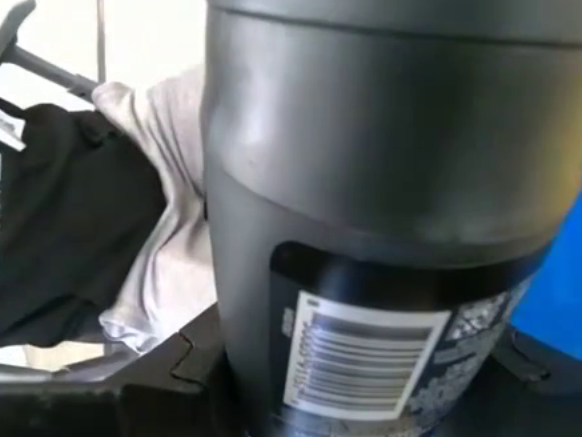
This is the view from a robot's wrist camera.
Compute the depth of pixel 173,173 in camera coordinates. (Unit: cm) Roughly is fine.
69 centimeters

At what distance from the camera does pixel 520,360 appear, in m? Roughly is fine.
0.06 meters

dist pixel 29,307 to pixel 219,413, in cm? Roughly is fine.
58 centimeters

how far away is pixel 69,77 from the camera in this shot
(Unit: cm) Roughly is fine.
87 centimeters

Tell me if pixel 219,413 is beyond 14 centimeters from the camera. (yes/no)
no

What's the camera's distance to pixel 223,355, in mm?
68 millimeters

